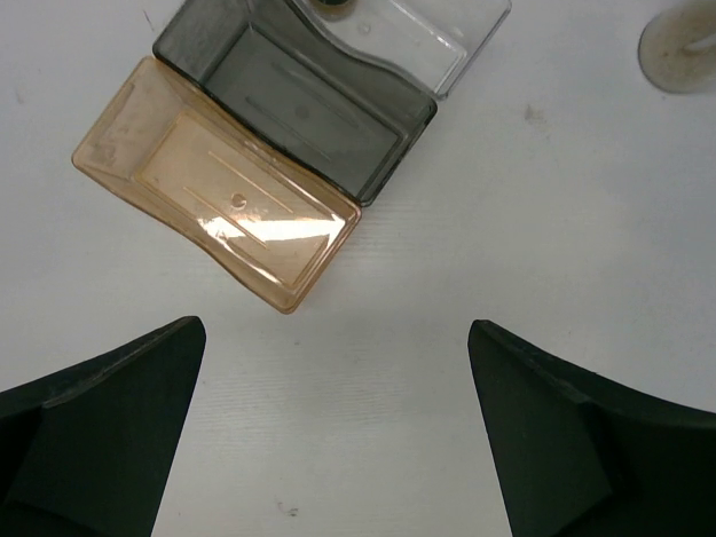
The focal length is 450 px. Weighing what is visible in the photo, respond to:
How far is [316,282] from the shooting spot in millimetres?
334

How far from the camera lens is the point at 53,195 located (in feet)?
1.051

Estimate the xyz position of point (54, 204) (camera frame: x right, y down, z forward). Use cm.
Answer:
(-22.1, -4.7, 32.0)

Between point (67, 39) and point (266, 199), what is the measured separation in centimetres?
18.4

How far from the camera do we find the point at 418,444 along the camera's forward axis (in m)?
0.341

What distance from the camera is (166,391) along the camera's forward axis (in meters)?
0.120

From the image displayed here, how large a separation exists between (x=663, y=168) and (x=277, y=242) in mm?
306

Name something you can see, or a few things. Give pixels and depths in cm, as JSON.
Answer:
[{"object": "stepped tray", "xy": [220, 195], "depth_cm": 32.7}]

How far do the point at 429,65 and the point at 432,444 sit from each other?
0.288 metres

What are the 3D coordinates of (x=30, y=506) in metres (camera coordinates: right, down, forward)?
(-0.053, 0.039, 0.071)

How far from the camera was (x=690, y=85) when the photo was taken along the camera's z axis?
0.347 m

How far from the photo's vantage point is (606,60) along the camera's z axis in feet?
1.144

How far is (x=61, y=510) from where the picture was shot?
0.255ft

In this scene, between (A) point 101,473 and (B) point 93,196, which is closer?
(A) point 101,473

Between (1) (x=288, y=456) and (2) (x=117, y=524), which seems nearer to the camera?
(2) (x=117, y=524)

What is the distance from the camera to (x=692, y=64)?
1.113 feet

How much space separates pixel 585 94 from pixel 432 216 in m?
0.154

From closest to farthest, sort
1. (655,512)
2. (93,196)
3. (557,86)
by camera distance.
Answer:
(655,512) → (93,196) → (557,86)
